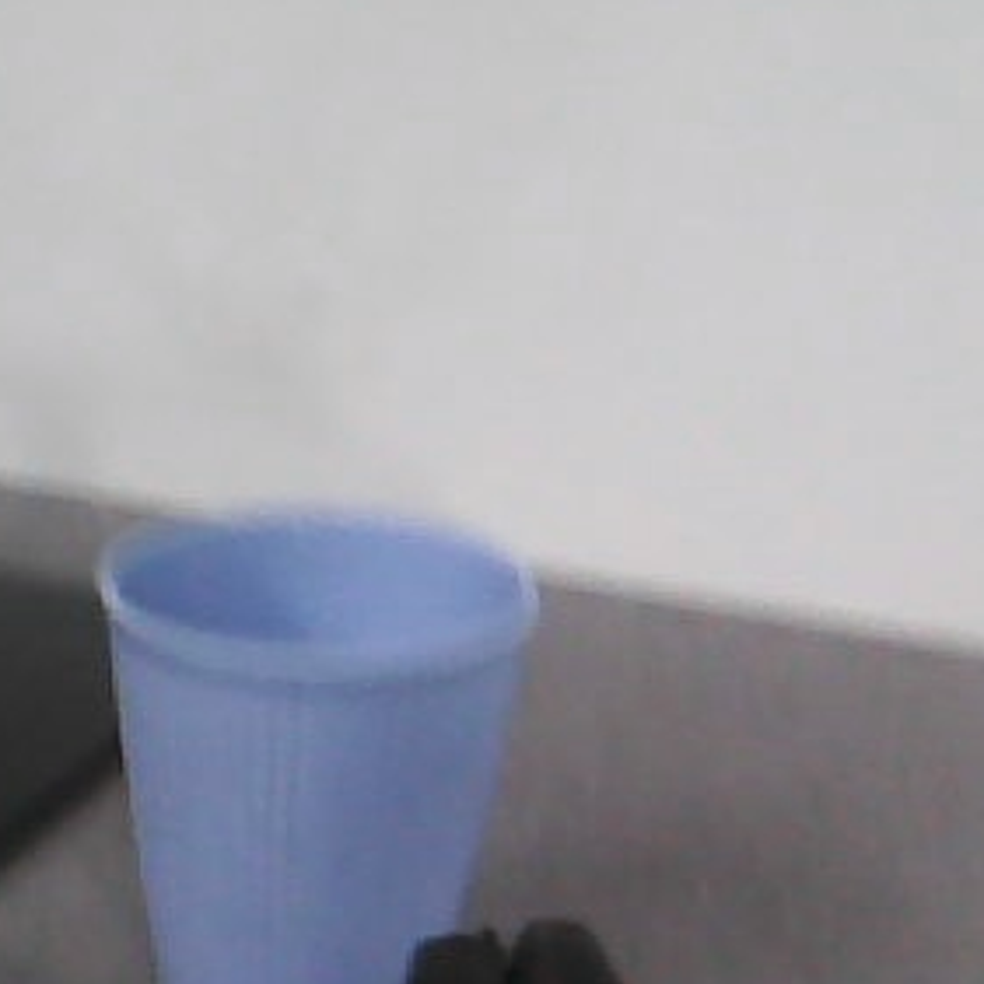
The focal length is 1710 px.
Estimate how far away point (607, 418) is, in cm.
60.6
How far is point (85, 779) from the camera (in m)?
0.460
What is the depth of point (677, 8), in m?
0.551
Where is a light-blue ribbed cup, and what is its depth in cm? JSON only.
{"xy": [306, 698], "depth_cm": 29.4}
